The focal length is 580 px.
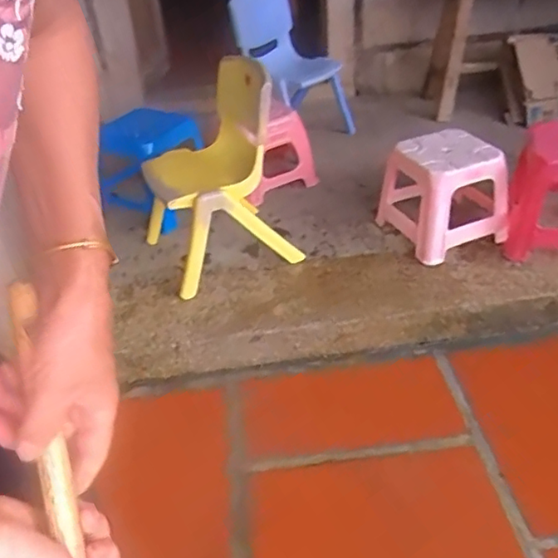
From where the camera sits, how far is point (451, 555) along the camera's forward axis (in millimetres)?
1007

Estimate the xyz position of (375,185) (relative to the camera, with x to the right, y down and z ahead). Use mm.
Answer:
(294, -284, 1765)

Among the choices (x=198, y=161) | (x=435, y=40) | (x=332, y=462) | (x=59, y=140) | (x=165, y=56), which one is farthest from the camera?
(x=165, y=56)

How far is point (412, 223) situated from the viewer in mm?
1471

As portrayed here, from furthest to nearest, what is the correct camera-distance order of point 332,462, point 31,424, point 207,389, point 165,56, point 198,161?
point 165,56
point 198,161
point 207,389
point 332,462
point 31,424

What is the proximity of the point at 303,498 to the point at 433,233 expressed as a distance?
673 millimetres

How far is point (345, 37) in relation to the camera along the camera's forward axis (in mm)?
2070

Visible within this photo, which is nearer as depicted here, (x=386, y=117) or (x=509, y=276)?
(x=509, y=276)

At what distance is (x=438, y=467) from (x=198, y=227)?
73.0 cm

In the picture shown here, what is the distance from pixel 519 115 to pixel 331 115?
0.632 metres

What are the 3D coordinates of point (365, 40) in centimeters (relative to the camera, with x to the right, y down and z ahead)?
(34.3, -94.5, 229.6)

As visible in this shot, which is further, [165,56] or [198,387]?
[165,56]

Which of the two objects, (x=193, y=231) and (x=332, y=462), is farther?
(x=193, y=231)

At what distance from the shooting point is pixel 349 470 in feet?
3.927

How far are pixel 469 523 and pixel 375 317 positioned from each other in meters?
0.476

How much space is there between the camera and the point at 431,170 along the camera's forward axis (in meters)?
1.383

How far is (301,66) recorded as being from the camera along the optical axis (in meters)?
1.864

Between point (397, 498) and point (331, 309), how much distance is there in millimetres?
458

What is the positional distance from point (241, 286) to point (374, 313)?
0.339 m

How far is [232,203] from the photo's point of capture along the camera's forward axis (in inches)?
52.72

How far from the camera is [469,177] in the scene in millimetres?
1356

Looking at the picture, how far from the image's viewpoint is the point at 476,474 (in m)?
1.122

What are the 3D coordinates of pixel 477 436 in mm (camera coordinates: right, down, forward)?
(410, 324, 1196)
